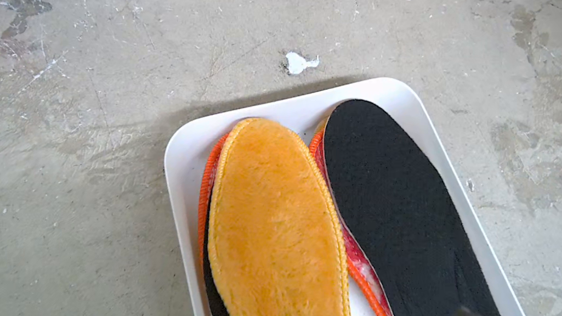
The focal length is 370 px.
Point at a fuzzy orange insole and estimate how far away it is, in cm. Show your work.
Position in the image: (274, 235)
Edge pixels: (229, 312), (347, 286)
Size in pixels = √((347 − 229)² + (312 − 286)²) = 121 px
Real size ≈ 6.8 cm
Distance from the camera = focal length × real size / size in pixels = 370 × 6.8 / 121 = 20.8 cm
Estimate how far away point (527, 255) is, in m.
0.28
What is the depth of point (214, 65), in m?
0.30
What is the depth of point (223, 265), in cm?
20.9
